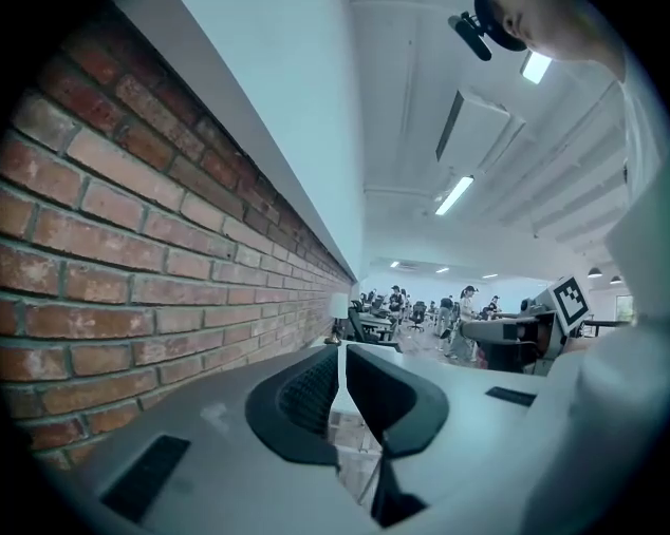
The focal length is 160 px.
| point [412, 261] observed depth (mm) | 3606 |
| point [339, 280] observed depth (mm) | 2024 |
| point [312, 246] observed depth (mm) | 962 |
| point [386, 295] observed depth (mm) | 5065 |
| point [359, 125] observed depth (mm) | 1287 |
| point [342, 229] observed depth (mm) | 1126 |
